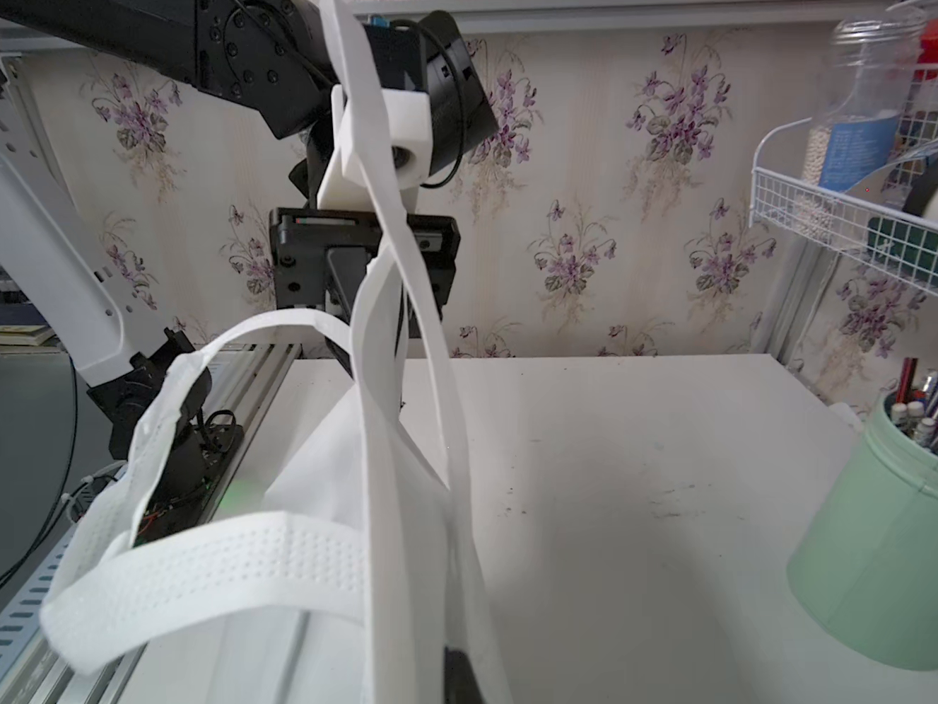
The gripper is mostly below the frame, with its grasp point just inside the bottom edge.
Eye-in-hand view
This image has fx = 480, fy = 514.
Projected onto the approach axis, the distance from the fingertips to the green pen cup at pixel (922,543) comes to 16.7 cm.
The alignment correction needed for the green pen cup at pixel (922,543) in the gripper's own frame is 30.6 cm to the right and 11.5 cm down.
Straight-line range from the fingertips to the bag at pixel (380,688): 3.3 cm.
